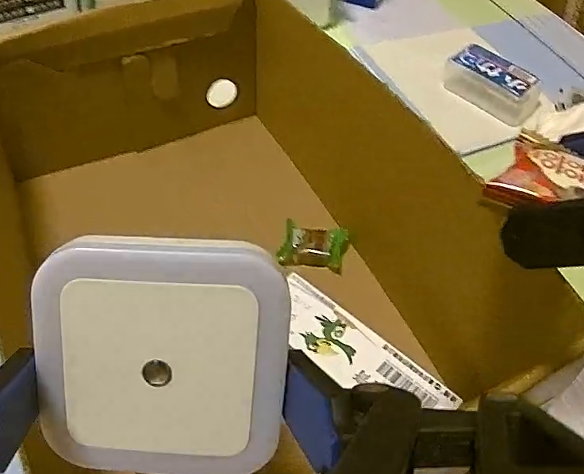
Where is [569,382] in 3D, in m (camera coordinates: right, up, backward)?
(0.119, -0.060, -0.225)

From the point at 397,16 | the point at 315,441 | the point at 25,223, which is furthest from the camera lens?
the point at 397,16

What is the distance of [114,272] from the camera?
0.134m

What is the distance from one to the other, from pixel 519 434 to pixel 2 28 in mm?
538

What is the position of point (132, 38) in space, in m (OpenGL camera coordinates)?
(-0.107, 0.139, -0.385)

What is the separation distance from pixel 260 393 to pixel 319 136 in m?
0.275

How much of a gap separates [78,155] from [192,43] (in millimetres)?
125

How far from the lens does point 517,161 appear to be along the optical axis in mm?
175

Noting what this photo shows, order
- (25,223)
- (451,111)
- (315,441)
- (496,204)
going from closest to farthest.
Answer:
(315,441), (496,204), (25,223), (451,111)

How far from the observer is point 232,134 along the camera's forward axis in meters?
0.473

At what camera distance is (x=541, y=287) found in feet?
0.774

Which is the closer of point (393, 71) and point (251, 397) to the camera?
point (251, 397)

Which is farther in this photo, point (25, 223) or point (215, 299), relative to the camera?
point (25, 223)

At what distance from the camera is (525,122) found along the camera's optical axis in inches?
20.24

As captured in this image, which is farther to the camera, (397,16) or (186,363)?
(397,16)

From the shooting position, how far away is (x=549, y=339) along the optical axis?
0.783 ft

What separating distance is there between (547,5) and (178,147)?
99.8 cm

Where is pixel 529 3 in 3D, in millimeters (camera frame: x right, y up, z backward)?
(319, 289, -680)

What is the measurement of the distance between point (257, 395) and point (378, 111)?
21.3 centimetres

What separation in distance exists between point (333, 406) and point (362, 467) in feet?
0.113

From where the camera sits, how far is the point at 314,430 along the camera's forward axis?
4.76 inches

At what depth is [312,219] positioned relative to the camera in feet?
1.364

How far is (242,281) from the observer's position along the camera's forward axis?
13.8 cm
